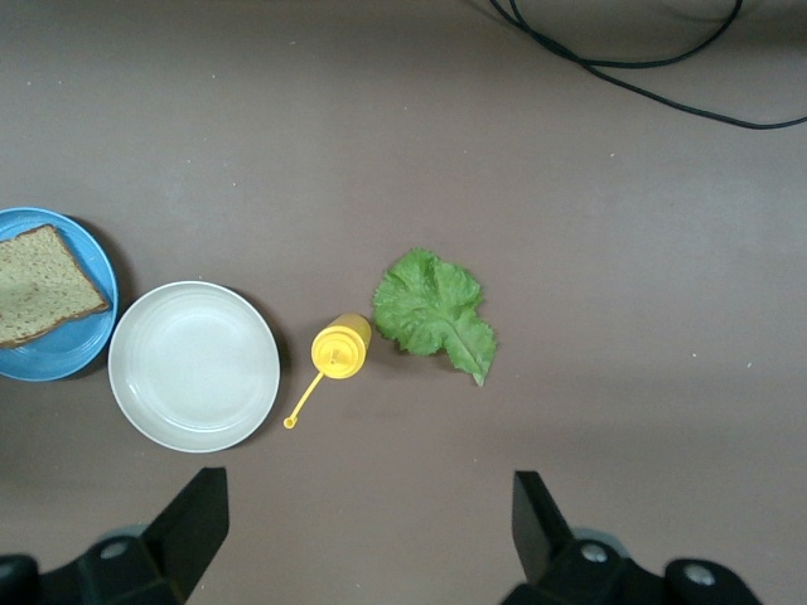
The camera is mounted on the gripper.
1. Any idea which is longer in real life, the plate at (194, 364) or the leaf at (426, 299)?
plate
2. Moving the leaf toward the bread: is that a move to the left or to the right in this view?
left
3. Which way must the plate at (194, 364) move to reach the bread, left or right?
left
